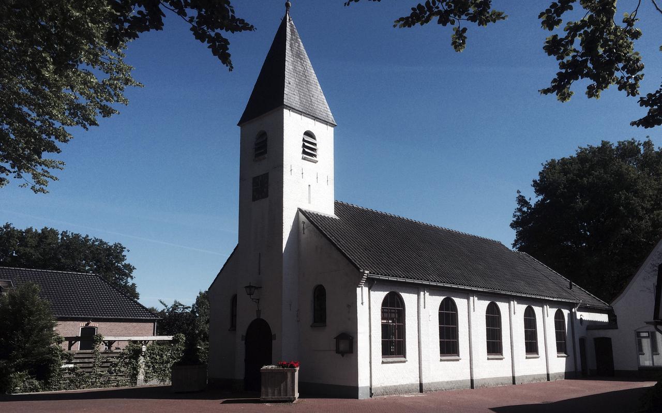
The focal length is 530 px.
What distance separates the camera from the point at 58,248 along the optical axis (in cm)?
5716

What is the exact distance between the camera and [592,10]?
859cm

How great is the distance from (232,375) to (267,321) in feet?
11.6

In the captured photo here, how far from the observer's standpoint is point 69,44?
42.1 feet

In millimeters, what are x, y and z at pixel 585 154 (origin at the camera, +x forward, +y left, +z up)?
(42625, -20496, 4170)

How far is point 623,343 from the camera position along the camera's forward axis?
2869cm

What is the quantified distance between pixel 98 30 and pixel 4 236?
49.2 m

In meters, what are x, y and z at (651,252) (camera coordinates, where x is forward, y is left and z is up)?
(28.02, -16.98, -2.44)

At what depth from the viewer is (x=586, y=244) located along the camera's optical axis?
41.0m

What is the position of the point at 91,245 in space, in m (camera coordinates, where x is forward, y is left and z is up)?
(60.03, 27.16, -4.46)

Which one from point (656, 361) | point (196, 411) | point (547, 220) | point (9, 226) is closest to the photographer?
point (196, 411)

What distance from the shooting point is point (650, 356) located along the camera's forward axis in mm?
27828

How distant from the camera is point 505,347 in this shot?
76.3ft

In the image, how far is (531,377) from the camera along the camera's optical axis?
2445 cm

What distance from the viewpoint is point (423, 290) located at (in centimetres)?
1975

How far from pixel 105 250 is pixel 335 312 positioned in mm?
50604

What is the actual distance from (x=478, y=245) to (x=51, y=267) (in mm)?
46823

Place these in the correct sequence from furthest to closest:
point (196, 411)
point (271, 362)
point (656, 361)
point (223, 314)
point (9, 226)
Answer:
1. point (9, 226)
2. point (656, 361)
3. point (223, 314)
4. point (271, 362)
5. point (196, 411)

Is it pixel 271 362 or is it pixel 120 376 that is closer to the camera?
pixel 271 362

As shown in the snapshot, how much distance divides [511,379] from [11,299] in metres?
21.2

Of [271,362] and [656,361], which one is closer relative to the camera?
[271,362]

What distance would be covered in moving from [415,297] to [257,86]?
10.8 meters
